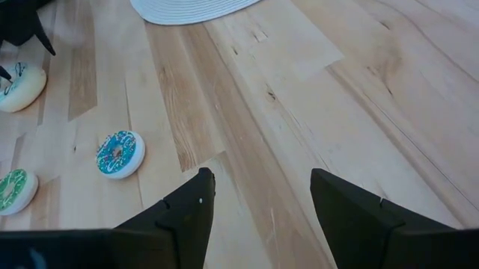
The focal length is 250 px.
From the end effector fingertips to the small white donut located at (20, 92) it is 40 centimeters.
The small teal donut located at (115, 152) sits 23 centimeters from the camera.
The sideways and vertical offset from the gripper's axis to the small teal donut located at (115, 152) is 13 centimeters left and 4 centimeters down.
